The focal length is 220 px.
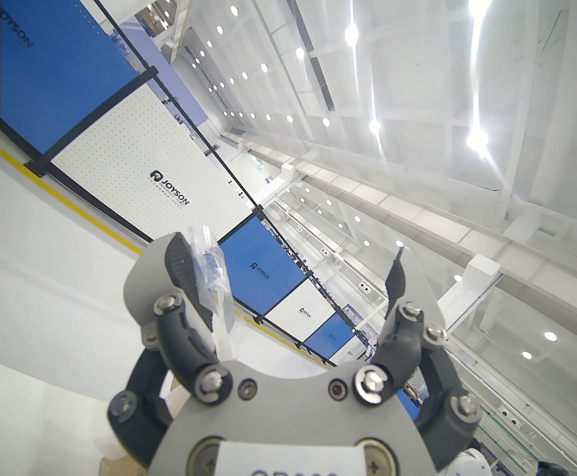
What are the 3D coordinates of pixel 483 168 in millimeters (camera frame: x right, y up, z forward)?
(6284, 2328, 6870)

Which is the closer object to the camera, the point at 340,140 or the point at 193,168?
the point at 193,168

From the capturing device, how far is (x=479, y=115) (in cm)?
599.3

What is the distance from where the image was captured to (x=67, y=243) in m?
1.323

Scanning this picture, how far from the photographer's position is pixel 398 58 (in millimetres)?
6662

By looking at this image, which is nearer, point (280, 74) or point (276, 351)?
point (276, 351)

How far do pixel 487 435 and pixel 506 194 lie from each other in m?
11.629

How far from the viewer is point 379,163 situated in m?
10.077

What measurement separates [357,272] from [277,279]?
31.766 feet

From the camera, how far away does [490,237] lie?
7138mm

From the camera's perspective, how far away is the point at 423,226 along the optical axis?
28.091 feet

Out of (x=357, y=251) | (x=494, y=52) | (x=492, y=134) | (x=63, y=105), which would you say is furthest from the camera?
(x=357, y=251)

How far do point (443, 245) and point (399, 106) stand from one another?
572.7 centimetres

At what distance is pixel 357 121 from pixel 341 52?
106.82 inches

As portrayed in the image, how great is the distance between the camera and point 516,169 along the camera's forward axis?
602.0cm

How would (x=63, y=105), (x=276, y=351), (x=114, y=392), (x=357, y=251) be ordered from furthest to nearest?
(x=357, y=251), (x=276, y=351), (x=63, y=105), (x=114, y=392)

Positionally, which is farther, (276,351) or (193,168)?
(276,351)

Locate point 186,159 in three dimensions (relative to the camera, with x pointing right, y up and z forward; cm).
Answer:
(-98.0, 70.9, 191.6)

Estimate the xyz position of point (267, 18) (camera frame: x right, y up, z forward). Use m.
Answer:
(-1.247, 9.695, 8.952)

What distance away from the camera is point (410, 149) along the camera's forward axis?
856.4cm

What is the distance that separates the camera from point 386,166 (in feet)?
32.352

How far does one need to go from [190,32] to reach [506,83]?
17662 millimetres

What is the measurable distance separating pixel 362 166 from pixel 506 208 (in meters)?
6.131
